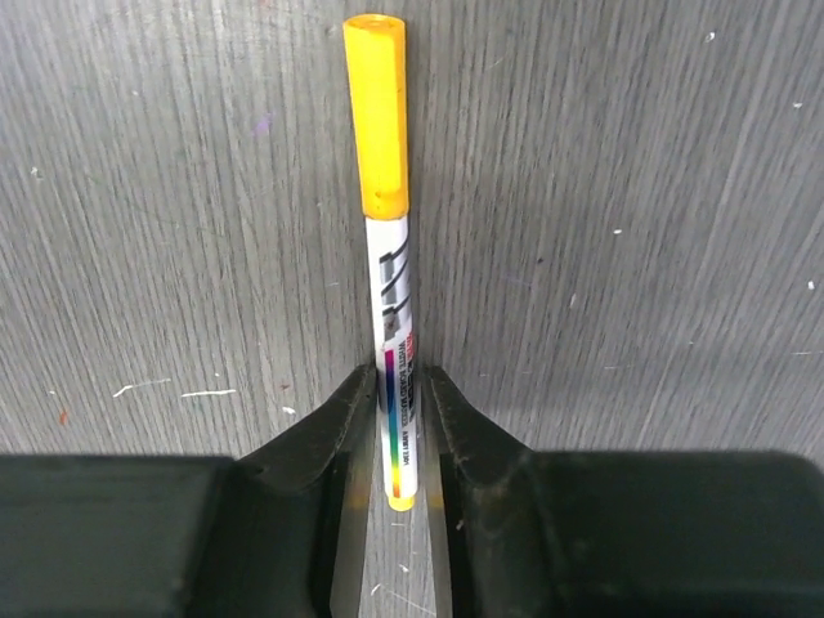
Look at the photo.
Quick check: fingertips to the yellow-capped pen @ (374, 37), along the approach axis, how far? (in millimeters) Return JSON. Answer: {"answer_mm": 25}
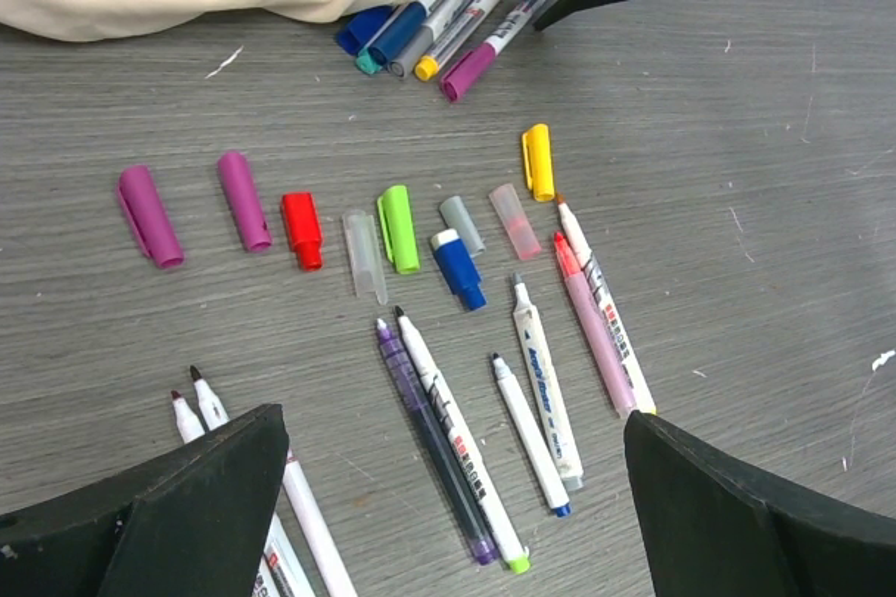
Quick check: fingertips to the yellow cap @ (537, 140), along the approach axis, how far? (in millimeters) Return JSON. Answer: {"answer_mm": 208}
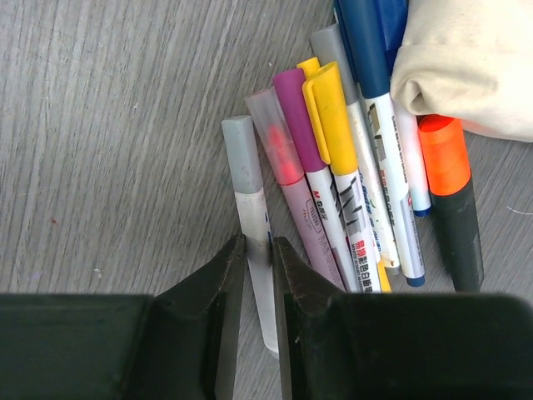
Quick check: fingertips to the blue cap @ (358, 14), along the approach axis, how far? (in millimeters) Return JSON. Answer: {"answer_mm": 41}
